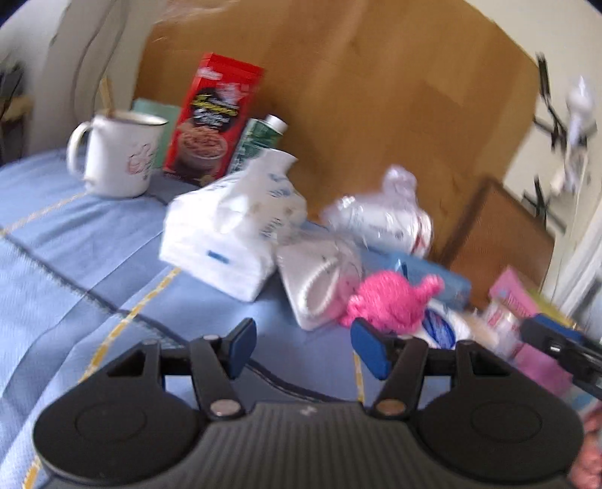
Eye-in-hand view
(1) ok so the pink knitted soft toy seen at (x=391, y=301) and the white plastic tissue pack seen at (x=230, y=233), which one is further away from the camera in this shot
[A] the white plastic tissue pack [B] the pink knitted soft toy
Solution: [B]
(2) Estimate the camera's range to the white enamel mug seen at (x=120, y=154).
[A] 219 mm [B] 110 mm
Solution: [A]
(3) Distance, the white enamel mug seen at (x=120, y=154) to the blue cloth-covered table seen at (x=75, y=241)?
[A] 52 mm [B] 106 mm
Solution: [B]
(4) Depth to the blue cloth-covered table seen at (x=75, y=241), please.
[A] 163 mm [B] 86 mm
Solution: [A]
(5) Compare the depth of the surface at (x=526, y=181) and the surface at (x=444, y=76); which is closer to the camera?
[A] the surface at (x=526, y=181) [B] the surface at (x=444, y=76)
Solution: [B]
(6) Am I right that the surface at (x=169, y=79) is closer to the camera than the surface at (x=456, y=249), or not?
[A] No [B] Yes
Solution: [B]
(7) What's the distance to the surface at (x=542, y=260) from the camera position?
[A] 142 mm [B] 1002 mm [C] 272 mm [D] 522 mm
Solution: [D]
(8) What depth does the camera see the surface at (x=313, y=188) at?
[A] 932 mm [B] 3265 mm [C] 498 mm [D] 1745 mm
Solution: [C]
